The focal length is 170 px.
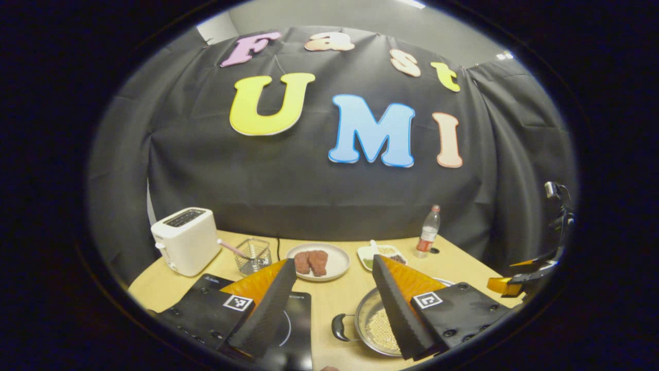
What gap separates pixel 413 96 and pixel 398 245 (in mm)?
785

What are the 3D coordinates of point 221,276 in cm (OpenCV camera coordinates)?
(-30.7, 28.9, 32.7)

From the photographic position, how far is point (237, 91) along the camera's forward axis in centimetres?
52.0

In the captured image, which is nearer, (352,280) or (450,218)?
(352,280)

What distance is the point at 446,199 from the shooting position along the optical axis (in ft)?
2.229

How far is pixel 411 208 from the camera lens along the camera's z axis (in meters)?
0.655

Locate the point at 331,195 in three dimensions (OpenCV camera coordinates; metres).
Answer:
(0.007, 0.033, 0.616)

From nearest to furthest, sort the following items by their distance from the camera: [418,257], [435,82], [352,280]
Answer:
[352,280] < [418,257] < [435,82]

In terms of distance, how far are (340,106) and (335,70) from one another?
231 millimetres

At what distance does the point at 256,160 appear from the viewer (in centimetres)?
57.3

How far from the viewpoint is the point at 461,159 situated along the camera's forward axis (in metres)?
0.669

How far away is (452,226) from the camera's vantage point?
0.713 metres

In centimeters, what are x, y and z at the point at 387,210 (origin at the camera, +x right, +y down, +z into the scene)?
(23.4, 10.8, 63.8)

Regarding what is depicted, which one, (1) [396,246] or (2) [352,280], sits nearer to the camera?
(2) [352,280]

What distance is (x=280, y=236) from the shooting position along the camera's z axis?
62.6cm

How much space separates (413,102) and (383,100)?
168mm

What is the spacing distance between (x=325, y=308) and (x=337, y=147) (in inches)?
22.87

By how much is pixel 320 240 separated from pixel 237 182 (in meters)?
0.426

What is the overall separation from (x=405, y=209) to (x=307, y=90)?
706 mm

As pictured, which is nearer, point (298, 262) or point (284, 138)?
point (298, 262)

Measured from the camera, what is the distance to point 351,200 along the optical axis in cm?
62.1

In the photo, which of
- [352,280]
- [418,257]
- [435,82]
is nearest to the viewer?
[352,280]

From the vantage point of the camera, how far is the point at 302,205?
0.612 meters
